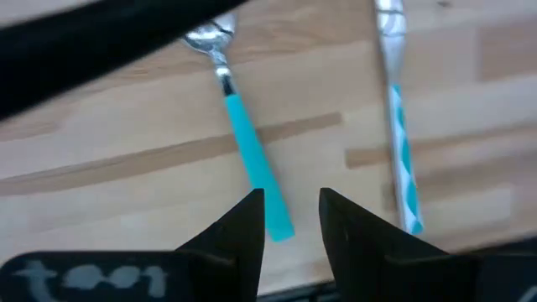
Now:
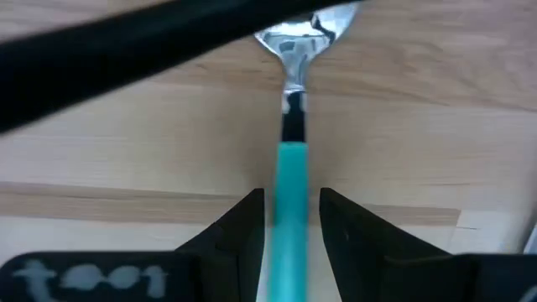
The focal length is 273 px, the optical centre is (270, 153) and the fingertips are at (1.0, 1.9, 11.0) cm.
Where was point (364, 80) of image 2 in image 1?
[252, 49]
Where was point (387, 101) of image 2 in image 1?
[269, 58]
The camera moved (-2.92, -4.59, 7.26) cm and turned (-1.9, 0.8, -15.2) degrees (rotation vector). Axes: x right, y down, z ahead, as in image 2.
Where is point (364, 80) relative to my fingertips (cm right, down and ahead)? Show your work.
In image 1: (252, 49)
Lens distortion: small
Corrected for the turn = (252, 49) rotated by (1.9, -0.8, 15.2) degrees = (277, 37)
Parallax in x = 277 - 364 = -87 px
Pixels from centre = 277 - 270 = 7 px
Depth = (focal length · move right - pixels from centre · move ahead) / parallax = (273 · (-2.92) - 7 · 7.26) / (-87) = (-797.16 - 50.82) / (-87) = -847.98 / (-87) = 9.7 cm
Right of the camera = (x - centre x) · depth / focal length = (364 - 270) · 9.7 / 273 = 3.3 cm
Down from the camera = (y - centre y) · depth / focal length = (80 - 153) · 9.7 / 273 = -2.6 cm
From the fingertips = (right, down, depth) - fingertips = (3.3, -2.6, 9.7) - (1.0, 1.9, 11.0) = (2.3, -4.5, -1.3) cm
Between the fingers? no
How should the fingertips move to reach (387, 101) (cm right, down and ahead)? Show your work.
In image 1: (269, 58)
Lens distortion: small
Corrected for the turn = (269, 58) rotated by (1.9, -0.8, 15.2) degrees = (292, 50)
Parallax in x = 292 - 387 = -95 px
Pixels from centre = 292 - 270 = 22 px
Depth = (focal length · move right - pixels from centre · move ahead) / parallax = (273 · (-2.92) - 22 · 7.26) / (-95) = (-797.16 - 159.72) / (-95) = -956.88 / (-95) = 10.1 cm
Right of the camera = (x - centre x) · depth / focal length = (387 - 270) · 10.1 / 273 = 4.3 cm
Down from the camera = (y - centre y) · depth / focal length = (101 - 153) · 10.1 / 273 = -1.9 cm
From the fingertips = (right, down, depth) - fingertips = (4.3, -1.9, 10.1) - (1.0, 1.9, 11.0) = (3.3, -3.8, -0.9) cm
Between the fingers? no
